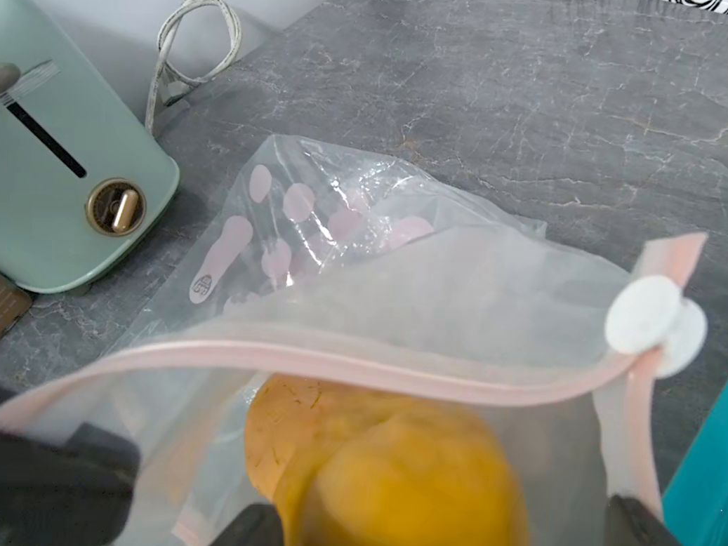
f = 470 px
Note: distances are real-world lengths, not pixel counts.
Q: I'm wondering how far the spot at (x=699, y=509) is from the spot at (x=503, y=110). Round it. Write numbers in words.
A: Thirty-three centimetres.
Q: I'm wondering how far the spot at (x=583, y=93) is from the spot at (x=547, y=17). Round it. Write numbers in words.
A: Thirteen centimetres.
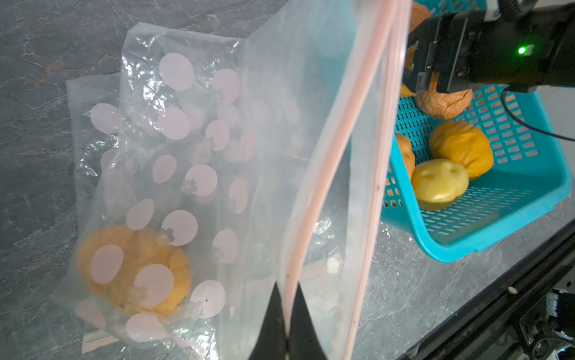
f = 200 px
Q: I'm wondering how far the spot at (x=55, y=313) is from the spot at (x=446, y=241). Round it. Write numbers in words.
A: Thirty-five centimetres.
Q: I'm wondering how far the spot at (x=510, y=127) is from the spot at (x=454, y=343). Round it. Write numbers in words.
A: Twenty-nine centimetres.
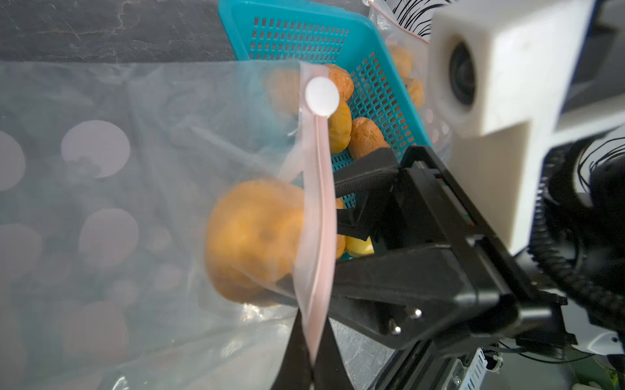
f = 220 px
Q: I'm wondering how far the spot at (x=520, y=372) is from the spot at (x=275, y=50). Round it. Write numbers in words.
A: Seventy-seven centimetres.
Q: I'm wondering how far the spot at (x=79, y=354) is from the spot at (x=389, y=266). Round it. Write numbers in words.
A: Twenty-six centimetres.
